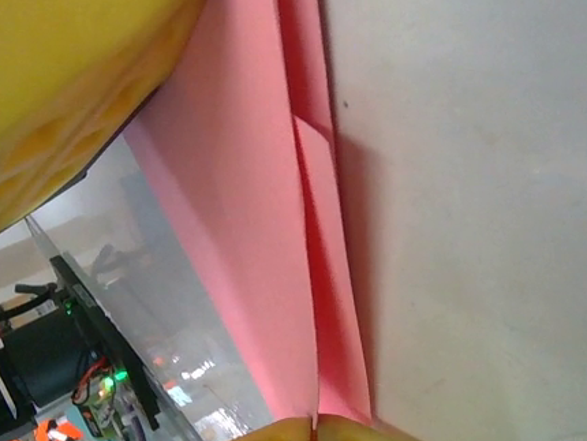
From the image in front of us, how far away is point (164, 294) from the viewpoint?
18.2 cm

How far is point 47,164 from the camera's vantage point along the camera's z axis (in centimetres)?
7.7

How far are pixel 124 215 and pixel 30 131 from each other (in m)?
0.12

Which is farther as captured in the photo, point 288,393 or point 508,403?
point 288,393

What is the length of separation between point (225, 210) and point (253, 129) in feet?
0.08

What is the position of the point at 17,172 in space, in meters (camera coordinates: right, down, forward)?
(-0.034, -0.006, 0.067)

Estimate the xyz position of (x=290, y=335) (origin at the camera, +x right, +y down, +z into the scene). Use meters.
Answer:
(-0.001, 0.020, 0.092)

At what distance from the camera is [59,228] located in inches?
14.96

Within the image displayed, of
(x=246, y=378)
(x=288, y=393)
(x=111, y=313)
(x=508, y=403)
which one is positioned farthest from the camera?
(x=111, y=313)

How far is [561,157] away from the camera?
40 millimetres

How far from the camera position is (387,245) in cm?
6.3

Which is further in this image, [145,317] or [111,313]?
[111,313]

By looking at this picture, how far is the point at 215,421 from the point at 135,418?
0.927 feet

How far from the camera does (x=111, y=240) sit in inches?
8.62

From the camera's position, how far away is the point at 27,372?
14.75 inches

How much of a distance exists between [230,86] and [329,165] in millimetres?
20

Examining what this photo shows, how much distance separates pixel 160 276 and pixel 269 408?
2.47 inches

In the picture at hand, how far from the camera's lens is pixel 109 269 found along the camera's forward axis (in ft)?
0.85

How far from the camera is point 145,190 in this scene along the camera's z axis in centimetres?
13.9

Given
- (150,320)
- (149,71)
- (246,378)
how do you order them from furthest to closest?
1. (150,320)
2. (246,378)
3. (149,71)

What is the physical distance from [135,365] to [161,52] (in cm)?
31.5

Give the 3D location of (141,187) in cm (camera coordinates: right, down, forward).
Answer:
(-3.9, -0.8, 14.1)

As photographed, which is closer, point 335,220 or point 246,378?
point 335,220
